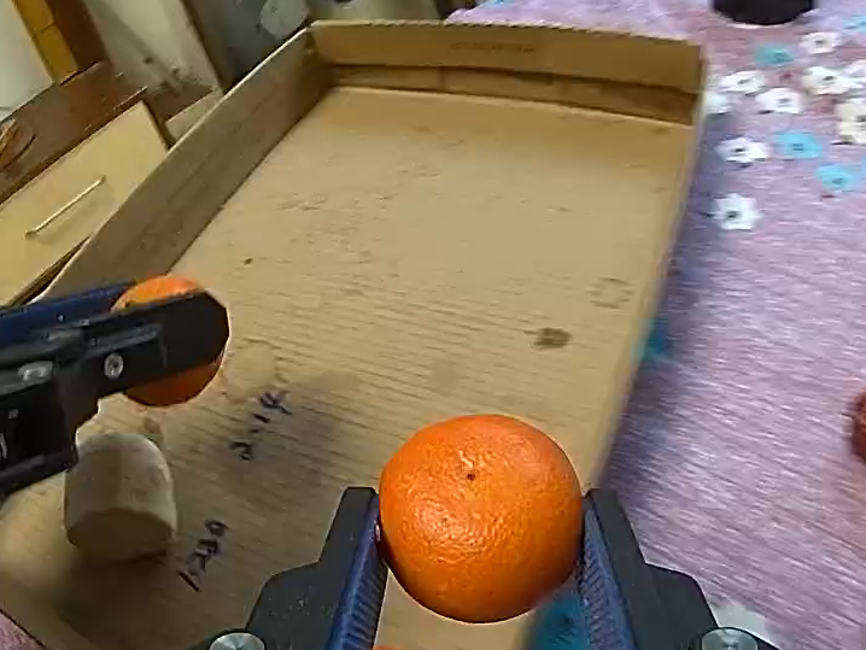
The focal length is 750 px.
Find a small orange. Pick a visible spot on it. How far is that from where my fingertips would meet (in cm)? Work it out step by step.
Where the fingertips would meet: pixel (481, 523), depth ≈ 12.9 cm
Small orange: pixel (479, 497), depth ≈ 10.7 cm
Ahead = object depth - fingertip depth = 10.7 - 12.9 = -2.2 cm
Right of the fingertips ≈ 0.0 cm
Down from the fingertips ≈ -1.0 cm
Total distance = √(ahead² + right² + down²) = √((-2.2)² + 0.0² + (-1.0)²) = 2.4 cm
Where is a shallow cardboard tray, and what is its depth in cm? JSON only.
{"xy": [426, 224], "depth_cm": 28.9}
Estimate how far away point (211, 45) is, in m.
1.936
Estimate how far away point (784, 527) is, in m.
0.185
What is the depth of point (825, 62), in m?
0.334
